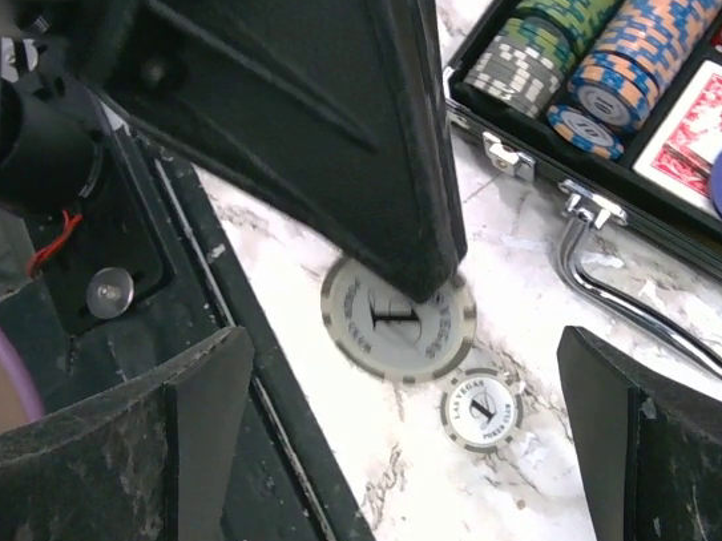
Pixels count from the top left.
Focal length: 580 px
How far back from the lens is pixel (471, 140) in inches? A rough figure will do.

Approximately 12 inches.

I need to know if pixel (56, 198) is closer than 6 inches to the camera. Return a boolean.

False

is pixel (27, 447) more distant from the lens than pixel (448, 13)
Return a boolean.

False

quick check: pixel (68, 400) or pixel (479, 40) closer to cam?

Pixel (479, 40).

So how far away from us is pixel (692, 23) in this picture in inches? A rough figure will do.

Approximately 10 inches.

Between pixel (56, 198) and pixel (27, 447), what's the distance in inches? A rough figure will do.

Approximately 12 inches.

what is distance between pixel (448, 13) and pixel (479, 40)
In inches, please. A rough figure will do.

Approximately 2 inches.

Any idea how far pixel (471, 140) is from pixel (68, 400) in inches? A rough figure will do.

Approximately 11 inches.

